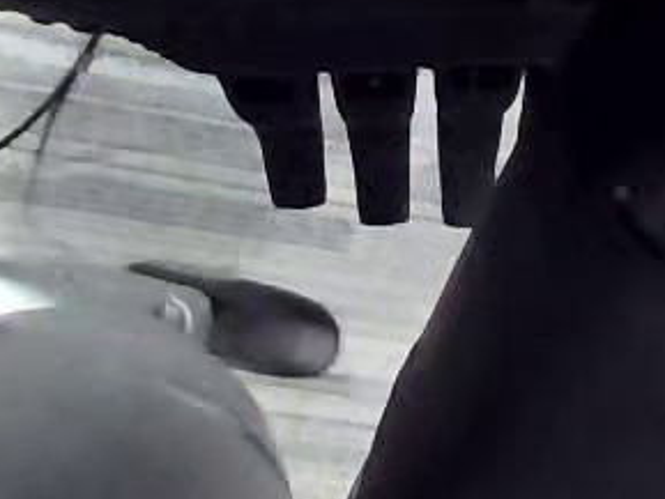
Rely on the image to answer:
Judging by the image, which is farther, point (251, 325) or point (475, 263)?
point (251, 325)

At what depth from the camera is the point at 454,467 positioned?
0.204 ft

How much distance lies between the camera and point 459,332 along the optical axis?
6.0 cm

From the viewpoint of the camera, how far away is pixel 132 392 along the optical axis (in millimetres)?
145

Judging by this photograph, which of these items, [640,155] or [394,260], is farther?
[394,260]

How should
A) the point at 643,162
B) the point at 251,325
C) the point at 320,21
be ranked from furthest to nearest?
the point at 251,325
the point at 320,21
the point at 643,162

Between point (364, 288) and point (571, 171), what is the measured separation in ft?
1.791

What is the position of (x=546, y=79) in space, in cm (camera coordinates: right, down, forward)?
(2.4, -1.9, 7.5)

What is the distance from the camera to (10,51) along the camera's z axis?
59.0 cm

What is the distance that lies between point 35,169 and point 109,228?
0.254ft

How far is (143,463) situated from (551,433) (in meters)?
0.086

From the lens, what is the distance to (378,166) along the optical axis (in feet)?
0.482

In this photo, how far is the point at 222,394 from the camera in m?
0.227

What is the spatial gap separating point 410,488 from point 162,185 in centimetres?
56.1

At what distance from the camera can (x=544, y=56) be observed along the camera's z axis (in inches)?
2.59

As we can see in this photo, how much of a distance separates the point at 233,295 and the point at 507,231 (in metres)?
0.530

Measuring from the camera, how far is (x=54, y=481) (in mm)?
120

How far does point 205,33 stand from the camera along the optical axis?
0.243 ft

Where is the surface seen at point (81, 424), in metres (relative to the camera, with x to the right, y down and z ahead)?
(-0.038, 0.027, 0.122)

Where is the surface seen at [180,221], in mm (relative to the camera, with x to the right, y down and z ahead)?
(-121, -24, 602)

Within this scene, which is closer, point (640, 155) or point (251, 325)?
point (640, 155)

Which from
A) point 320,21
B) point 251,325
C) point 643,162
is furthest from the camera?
point 251,325

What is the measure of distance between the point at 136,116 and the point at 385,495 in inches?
22.42
